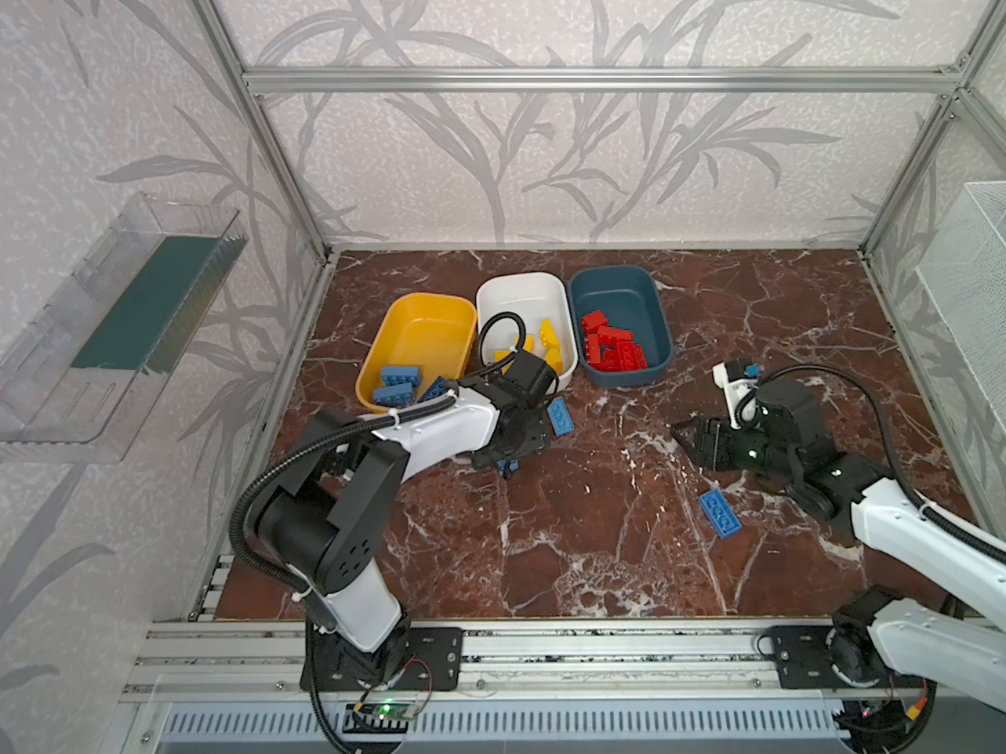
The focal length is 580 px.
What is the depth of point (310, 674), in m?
0.73
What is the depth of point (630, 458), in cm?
93.2
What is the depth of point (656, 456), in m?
0.94
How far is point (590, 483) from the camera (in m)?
0.90
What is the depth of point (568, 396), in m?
1.01
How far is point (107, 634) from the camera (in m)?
0.71
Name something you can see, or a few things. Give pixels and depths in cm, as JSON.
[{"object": "blue lego", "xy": [713, 502], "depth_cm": 86.7}, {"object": "red lego cluster", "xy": [609, 349], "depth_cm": 103.8}, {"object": "dark teal plastic bin", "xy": [632, 296], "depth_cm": 113.6}]
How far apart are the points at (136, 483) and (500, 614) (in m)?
0.51
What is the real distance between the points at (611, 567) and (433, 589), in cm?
25.2
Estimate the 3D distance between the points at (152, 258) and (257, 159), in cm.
33.9
